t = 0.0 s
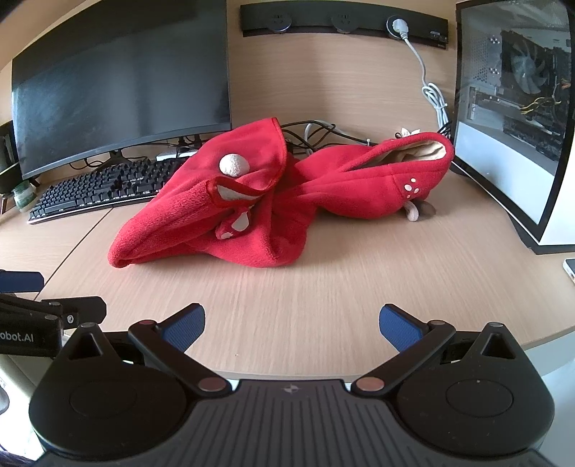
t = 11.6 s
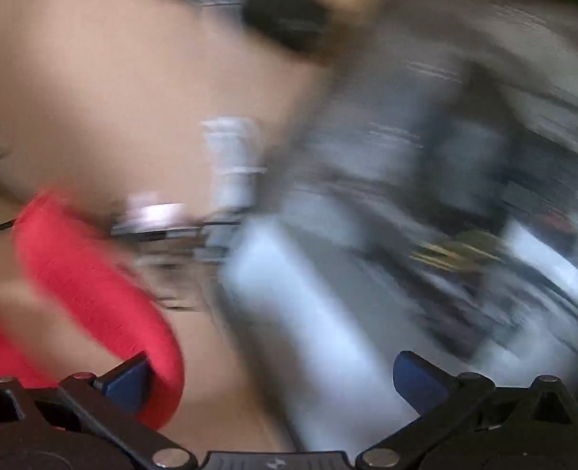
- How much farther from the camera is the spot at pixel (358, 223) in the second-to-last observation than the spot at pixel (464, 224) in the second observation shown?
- 16.1 centimetres
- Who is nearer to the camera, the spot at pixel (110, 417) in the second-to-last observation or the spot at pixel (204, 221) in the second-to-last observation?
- the spot at pixel (110, 417) in the second-to-last observation
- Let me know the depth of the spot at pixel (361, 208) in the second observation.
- 25.6 centimetres
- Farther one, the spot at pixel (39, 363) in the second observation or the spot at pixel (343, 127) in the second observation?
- the spot at pixel (343, 127) in the second observation
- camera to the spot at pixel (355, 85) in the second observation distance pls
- 29.5 centimetres
